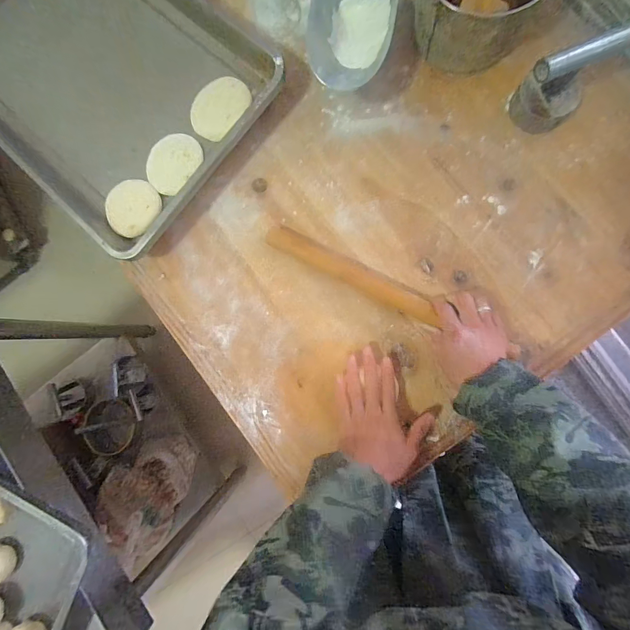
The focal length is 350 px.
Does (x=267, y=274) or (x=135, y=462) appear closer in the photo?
(x=267, y=274)

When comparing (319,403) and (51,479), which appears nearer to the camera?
(319,403)

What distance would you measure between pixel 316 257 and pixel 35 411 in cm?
112.2

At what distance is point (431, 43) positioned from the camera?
1.691 ft

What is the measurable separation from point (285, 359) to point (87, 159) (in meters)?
0.52

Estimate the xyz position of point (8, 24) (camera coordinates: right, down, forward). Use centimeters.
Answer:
(-58.5, -55.5, 66.8)

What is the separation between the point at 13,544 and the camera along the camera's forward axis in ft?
1.87

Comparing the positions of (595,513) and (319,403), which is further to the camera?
(319,403)

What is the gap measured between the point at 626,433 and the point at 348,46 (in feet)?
4.67

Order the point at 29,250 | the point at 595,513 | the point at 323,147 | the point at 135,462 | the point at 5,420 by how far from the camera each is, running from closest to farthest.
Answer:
the point at 595,513
the point at 323,147
the point at 5,420
the point at 135,462
the point at 29,250

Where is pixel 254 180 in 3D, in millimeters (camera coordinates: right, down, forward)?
(-99, -219, 571)

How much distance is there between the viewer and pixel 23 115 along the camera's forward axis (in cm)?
64.1

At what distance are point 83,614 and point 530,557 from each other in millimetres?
674

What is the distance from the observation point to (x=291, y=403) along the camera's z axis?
0.55 meters

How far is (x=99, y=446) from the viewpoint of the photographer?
108.9 centimetres

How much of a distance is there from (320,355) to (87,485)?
3.410ft

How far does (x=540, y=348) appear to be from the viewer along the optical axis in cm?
50.7

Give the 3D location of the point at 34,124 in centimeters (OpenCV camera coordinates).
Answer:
(-51.3, -34.8, 64.0)

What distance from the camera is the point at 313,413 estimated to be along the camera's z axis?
0.55m

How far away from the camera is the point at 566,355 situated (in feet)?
1.66

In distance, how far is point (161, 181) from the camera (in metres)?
0.57

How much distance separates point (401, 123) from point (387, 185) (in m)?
0.10

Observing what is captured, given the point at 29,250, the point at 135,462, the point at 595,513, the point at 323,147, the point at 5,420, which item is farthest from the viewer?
the point at 29,250
